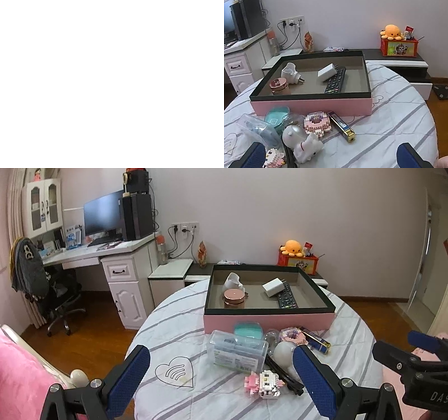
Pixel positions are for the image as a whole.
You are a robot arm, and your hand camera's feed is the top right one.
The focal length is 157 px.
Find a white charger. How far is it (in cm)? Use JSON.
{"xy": [327, 72], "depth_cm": 43.2}
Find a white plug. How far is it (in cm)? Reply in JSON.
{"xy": [290, 72], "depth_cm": 45.5}
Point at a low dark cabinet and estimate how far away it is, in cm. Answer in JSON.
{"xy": [399, 58], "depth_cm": 125.1}
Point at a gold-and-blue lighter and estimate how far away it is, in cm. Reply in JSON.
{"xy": [342, 126], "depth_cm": 29.1}
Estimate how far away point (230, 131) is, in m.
0.329
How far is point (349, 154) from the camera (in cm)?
25.8
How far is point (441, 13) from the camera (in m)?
1.107
